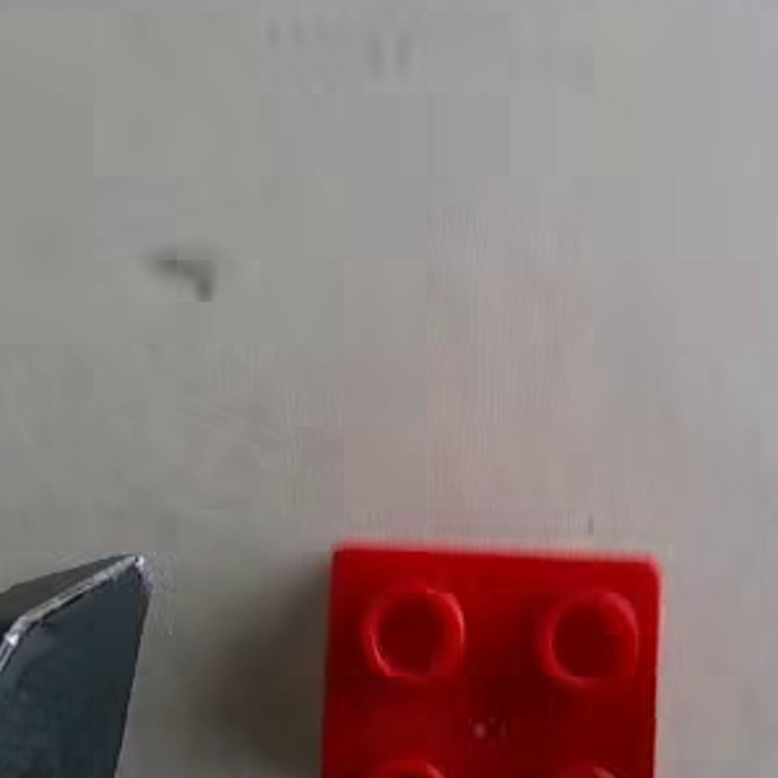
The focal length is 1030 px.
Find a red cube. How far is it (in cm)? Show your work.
Location: (493, 716)
Edge pixels: (323, 712), (655, 724)
Span in the image = sqrt((655 - 323)^2 + (724 - 712)^2) = 332 px
True span ≈ 3.0 cm
Distance from the camera = focal length * true span / span in the image = 1030 * 3.0 / 332 = 9.3 cm
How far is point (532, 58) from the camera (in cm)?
12.8
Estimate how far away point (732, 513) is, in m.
0.122
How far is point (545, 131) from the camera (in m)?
0.127
